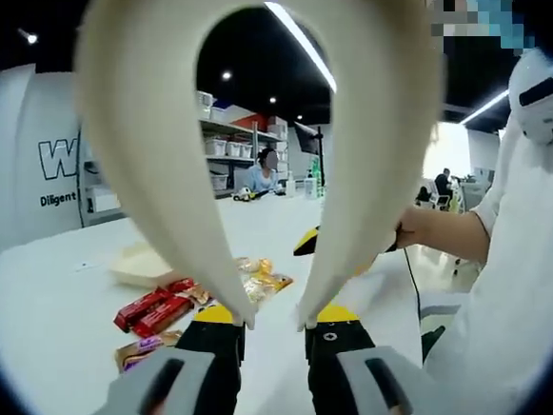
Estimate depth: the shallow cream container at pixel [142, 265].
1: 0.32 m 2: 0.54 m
1

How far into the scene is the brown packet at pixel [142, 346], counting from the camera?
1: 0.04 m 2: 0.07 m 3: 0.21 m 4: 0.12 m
4

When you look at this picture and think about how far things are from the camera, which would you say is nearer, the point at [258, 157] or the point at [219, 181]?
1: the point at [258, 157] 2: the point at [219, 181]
1

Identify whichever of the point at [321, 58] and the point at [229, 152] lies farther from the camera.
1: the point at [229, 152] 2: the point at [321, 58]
1

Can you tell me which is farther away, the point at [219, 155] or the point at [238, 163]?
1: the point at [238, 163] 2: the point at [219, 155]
1

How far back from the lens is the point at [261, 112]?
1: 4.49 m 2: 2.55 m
1

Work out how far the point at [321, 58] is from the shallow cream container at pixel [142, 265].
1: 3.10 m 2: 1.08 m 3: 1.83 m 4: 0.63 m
1

